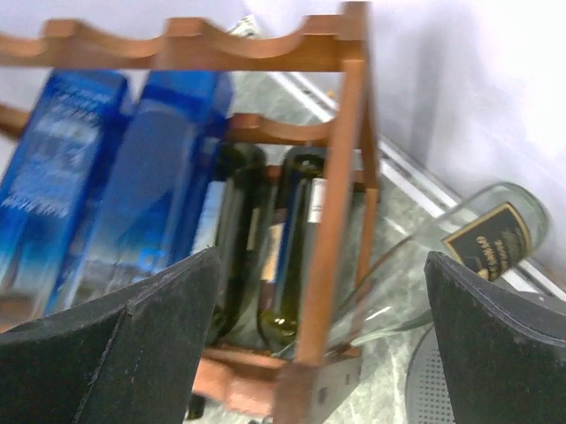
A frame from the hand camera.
Coming at the dark green labelled bottle at (x=231, y=211) from the same side as the blue bottle at (x=7, y=277): is that the right or left in the camera image? -> left
From the camera's view, to sweep the blue bottle at (x=7, y=277) away from the gripper, do you sweep to the right? -> no
If the gripper's lateral error is its position minus the dark green labelled bottle at (x=231, y=211)'s, with rightward positive in the camera view, is that error negative or positive? -> positive
